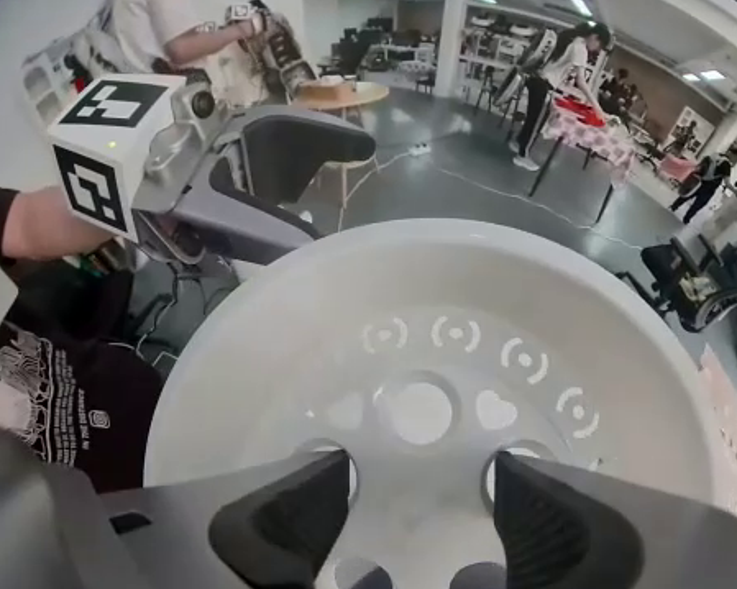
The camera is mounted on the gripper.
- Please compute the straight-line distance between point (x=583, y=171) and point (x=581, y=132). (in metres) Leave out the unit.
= 1.82
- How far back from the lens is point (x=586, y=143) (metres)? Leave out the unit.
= 1.39
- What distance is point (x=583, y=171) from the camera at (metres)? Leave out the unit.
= 2.53
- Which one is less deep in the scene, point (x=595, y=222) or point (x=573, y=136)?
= point (x=573, y=136)
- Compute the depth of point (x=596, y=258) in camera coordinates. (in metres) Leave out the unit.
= 1.58
